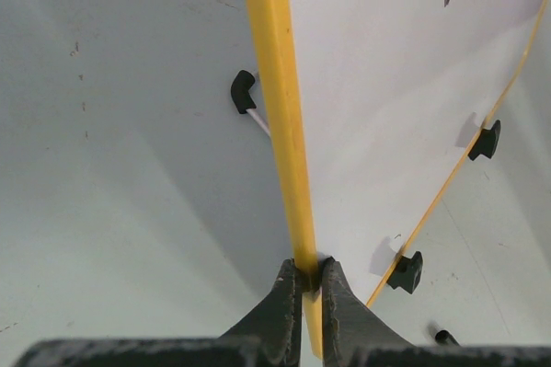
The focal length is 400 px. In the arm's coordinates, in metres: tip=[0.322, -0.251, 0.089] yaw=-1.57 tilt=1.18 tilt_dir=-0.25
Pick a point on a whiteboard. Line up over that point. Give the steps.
Whiteboard: pixel (407, 63)
Where the gripper would land: (239, 287)
Error right in the image: about 0.012 m
Error up in the image: about 0.068 m
Image right, in the arm's axes = (cos(yaw), sin(yaw)) = (cos(-1.57), sin(-1.57)) = (0.001, -1.000)
Image up, in the arm's axes = (-sin(yaw), cos(yaw)) = (1.000, 0.001)
Move = error right * image right + error up * image up = 0.012 * (0.001, -1.000) + 0.068 * (1.000, 0.001) = (0.068, -0.012) m
Goal = tip + move = (0.322, -0.251) + (0.068, -0.012) = (0.390, -0.263) m
Length of the move = sqrt(0.068^2 + (-0.012)^2) = 0.069 m
Lined up before the move (within 0.02 m)? 0.069 >= 0.02, so no
